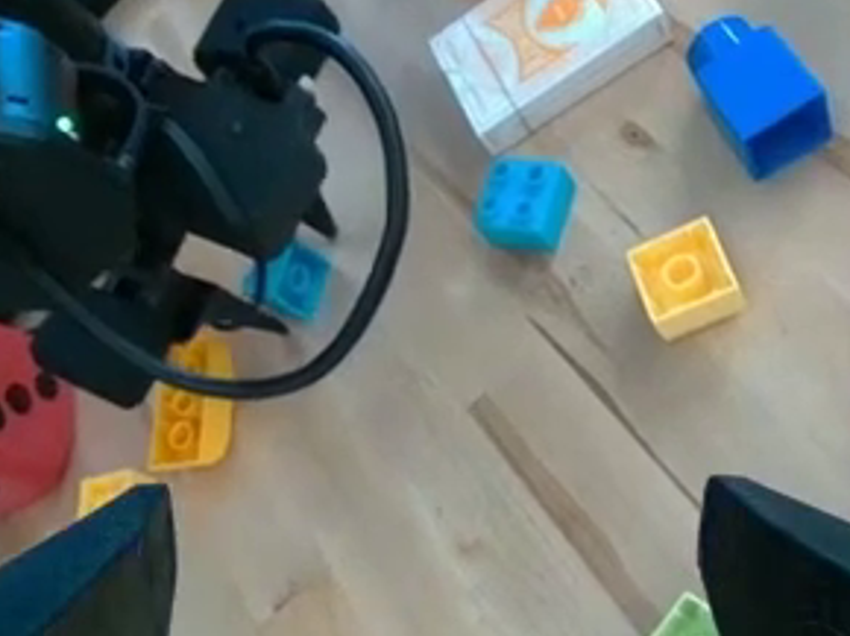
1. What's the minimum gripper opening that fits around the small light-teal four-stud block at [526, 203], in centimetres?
3.6 centimetres
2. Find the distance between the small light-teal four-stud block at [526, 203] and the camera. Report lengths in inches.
15.3 inches
